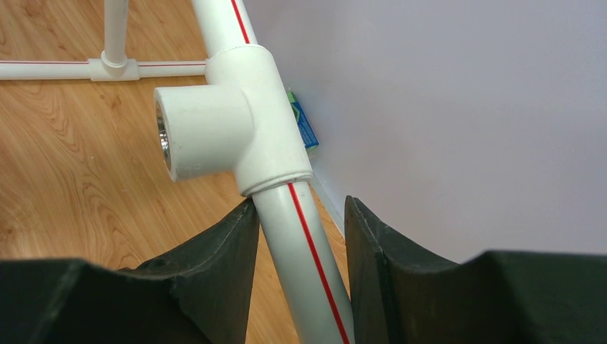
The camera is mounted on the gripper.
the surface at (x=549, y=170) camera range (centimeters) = 35.1
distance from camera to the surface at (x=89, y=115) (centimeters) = 46.0
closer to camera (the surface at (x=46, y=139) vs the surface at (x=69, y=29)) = surface at (x=46, y=139)
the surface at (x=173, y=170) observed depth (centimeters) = 11.6
